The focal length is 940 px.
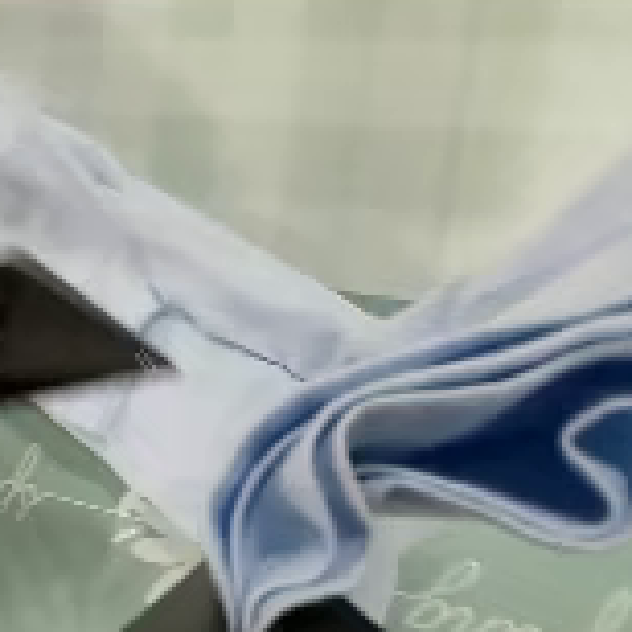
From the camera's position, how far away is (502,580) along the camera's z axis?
41.1 cm

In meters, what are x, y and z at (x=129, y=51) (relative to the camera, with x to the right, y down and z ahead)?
(-0.100, -0.141, 0.510)

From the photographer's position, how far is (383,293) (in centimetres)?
44.6

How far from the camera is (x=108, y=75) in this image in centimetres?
51.4

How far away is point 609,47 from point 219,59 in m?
0.187

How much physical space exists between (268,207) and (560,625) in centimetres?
23.6

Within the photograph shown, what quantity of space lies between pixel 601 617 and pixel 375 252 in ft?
0.618

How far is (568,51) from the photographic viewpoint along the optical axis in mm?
422

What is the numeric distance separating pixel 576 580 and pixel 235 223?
0.232 metres

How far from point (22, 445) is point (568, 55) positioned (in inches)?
13.45

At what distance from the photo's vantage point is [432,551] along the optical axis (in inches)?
16.71

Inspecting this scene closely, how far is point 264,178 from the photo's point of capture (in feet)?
1.556

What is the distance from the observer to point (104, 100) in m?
0.514

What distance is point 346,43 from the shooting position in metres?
0.462

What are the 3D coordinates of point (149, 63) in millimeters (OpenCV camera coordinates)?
(-88, -133, 505)

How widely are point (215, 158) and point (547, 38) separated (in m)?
0.166

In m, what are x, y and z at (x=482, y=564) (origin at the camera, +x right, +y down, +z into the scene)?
(0.073, 0.110, 0.415)

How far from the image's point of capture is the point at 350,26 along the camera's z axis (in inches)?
18.18
